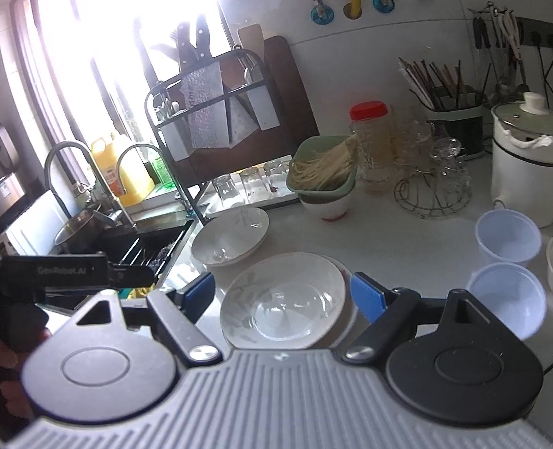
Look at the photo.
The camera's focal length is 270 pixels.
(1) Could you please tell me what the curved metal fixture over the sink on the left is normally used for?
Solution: Running water
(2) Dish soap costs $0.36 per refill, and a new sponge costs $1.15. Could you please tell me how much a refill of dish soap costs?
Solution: A refill of dish soap costs $0.36.
(3) what is distance between pixel (177, 118) and the red-lidded jar at (371, 144)
Use cm.
Solution: 42.1
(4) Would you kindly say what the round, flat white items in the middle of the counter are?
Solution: Plates
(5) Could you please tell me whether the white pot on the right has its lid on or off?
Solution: The white pot has its lid on.
